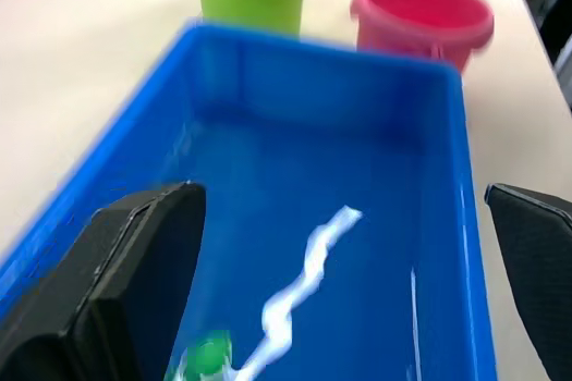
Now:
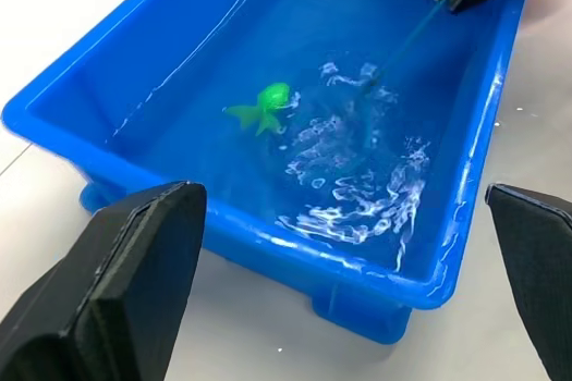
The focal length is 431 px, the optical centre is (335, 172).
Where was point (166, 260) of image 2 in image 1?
on the gripper
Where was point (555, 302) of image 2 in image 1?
on the gripper
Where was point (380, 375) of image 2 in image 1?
out of view
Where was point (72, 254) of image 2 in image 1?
on the gripper
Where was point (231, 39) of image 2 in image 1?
hidden
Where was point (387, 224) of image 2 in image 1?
out of view
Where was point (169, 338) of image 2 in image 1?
on the gripper
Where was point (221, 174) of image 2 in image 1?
out of view
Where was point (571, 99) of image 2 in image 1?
hidden
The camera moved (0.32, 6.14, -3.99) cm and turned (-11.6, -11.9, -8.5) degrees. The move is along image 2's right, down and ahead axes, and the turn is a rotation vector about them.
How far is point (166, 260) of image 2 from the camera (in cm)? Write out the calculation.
In image 1: it moves with the camera, so can't triangulate
Depth by eye ≈ 7.2 cm
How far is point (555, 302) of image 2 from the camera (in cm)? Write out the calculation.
In image 1: it moves with the camera, so can't triangulate
Depth by eye ≈ 7.3 cm
